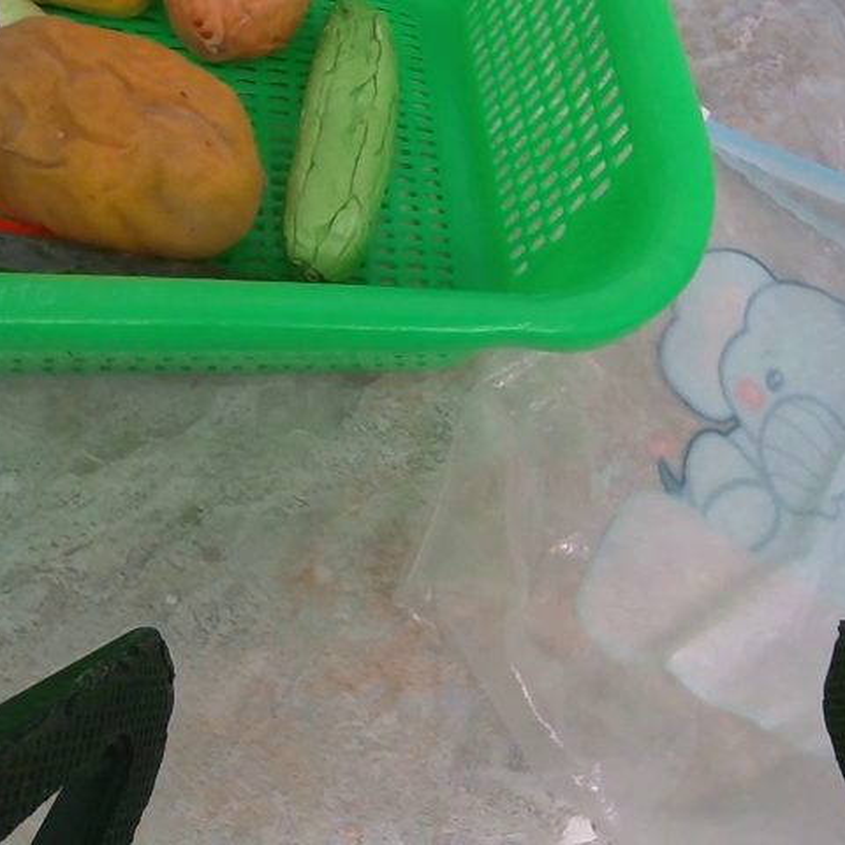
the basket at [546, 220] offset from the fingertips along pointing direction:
7.1in
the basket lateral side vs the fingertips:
right
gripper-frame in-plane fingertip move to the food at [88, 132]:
left 4.2in, up 2.3in
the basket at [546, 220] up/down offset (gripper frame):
up 1.0in
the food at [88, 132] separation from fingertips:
6.8in
